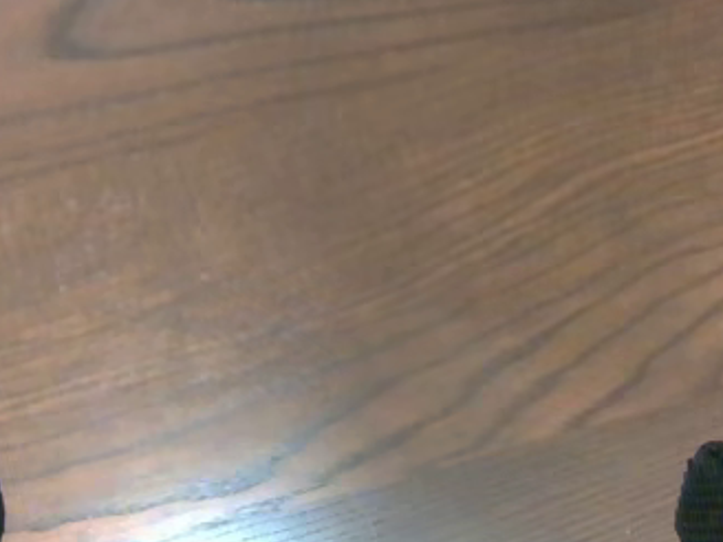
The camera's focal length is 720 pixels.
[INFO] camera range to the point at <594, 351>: 356 mm
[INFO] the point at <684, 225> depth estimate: 356 mm
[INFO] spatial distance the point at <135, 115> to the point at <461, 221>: 173 mm
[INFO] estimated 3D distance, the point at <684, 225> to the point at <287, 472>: 230 mm
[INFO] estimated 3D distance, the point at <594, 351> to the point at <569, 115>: 117 mm
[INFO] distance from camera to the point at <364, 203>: 356 mm
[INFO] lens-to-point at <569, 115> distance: 357 mm
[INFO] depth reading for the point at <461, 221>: 356 mm
